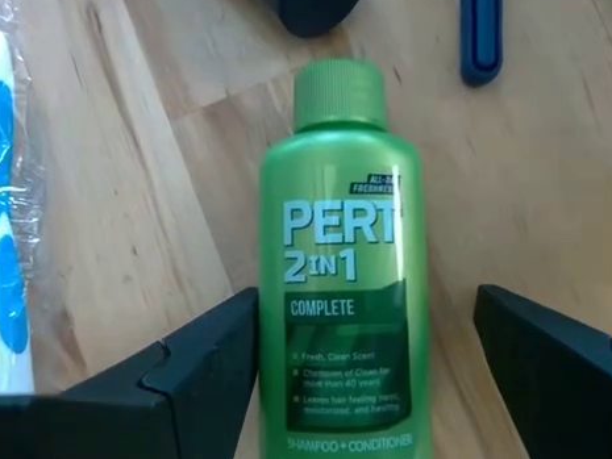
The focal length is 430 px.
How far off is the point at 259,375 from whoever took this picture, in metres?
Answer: About 0.091 m.
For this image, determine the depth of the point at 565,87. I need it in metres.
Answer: About 0.106 m.
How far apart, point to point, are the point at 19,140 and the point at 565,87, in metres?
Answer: About 0.146 m.
